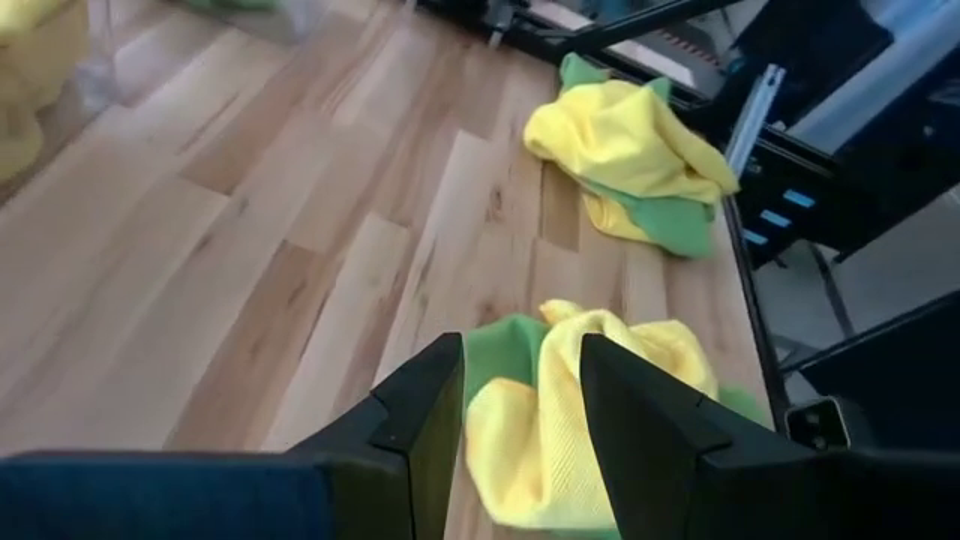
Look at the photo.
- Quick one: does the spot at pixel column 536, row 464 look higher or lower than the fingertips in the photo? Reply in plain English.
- In the photo, the spot at pixel column 536, row 464 appears lower than the fingertips.
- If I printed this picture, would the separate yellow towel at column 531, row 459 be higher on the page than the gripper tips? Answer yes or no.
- No.
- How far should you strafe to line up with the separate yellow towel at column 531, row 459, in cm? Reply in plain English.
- With respect to the gripper tips, the lateral displacement of the separate yellow towel at column 531, row 459 is 1.6 cm right.
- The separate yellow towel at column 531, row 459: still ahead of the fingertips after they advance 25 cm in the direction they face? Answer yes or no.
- no
